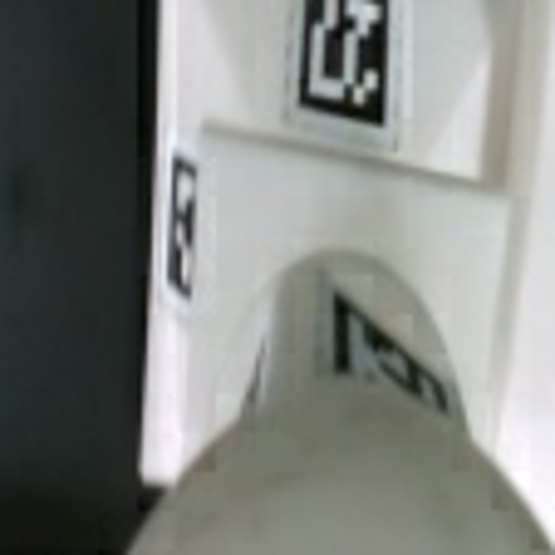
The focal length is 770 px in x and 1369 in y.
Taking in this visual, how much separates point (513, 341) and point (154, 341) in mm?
88

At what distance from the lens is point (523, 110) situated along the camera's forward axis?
0.175 metres

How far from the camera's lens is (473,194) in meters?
0.136

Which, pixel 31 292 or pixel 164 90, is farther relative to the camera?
pixel 31 292

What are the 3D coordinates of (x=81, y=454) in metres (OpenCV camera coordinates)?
(-0.053, 0.027, 0.216)

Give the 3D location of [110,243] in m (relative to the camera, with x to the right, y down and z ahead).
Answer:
(-0.043, -0.005, 0.204)

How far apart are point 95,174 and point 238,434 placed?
0.133 m

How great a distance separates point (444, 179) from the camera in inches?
5.37

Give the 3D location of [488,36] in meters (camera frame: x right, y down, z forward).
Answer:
(0.049, -0.032, 0.177)

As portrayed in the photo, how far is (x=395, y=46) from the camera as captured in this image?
0.575 feet

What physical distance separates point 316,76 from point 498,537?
11.1cm

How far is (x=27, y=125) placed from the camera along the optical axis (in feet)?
0.651

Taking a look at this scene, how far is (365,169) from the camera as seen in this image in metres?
0.135

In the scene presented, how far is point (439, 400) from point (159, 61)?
9.6cm

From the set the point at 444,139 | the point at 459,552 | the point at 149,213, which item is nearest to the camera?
the point at 459,552

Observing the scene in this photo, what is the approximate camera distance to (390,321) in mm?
119

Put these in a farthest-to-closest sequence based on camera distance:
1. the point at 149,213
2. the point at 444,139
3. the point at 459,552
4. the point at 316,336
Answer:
the point at 149,213
the point at 444,139
the point at 316,336
the point at 459,552

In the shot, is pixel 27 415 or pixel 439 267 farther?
pixel 27 415

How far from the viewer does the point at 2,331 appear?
209 millimetres

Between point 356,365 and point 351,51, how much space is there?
78 mm

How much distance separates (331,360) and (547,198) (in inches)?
3.38

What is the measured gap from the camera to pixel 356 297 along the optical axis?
0.118 meters

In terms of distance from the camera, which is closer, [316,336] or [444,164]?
[316,336]
